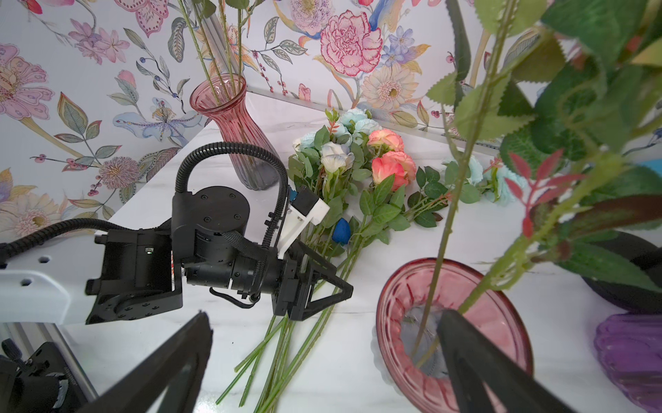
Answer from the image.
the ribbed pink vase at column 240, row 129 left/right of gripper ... Left.
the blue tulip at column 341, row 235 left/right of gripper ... Right.
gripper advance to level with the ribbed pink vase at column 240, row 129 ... 37.8 centimeters.
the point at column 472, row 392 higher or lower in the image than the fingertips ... Lower.
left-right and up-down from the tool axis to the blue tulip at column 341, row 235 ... Right by 2.9 centimeters; down by 15.3 centimeters.
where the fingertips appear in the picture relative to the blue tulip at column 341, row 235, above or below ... Below.
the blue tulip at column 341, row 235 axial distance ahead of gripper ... 27.9 centimeters.
